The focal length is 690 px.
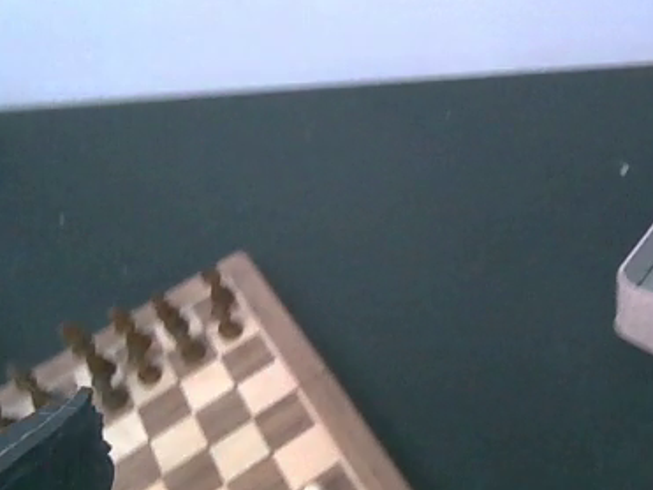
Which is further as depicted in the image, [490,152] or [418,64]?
[418,64]

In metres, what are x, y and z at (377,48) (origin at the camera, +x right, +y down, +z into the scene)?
(0.054, -0.208, 0.717)

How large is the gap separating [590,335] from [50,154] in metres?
0.61

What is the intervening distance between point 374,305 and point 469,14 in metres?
0.33

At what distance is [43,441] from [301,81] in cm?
72.2

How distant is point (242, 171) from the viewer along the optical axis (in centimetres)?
66.2

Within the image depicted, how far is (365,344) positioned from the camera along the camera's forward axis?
48.5cm

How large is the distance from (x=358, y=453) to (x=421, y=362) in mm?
85

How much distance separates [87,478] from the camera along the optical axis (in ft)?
0.31

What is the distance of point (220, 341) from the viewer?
49.0 cm

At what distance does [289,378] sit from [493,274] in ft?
0.54

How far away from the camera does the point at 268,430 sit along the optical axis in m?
0.43

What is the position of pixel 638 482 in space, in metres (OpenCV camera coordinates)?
(0.170, 0.130, 0.370)

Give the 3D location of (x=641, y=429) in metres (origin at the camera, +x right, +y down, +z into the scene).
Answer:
(0.182, 0.106, 0.388)

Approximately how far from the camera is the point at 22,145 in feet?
2.66

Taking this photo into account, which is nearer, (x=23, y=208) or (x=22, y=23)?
(x=23, y=208)

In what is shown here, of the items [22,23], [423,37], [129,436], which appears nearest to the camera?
[129,436]

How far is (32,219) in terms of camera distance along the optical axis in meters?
0.70

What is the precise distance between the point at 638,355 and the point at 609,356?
0.68 inches

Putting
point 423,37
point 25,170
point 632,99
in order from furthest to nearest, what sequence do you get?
point 25,170, point 423,37, point 632,99

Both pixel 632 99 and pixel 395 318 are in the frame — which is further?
pixel 632 99

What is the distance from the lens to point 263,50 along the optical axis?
0.76 m

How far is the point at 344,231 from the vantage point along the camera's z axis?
0.57m
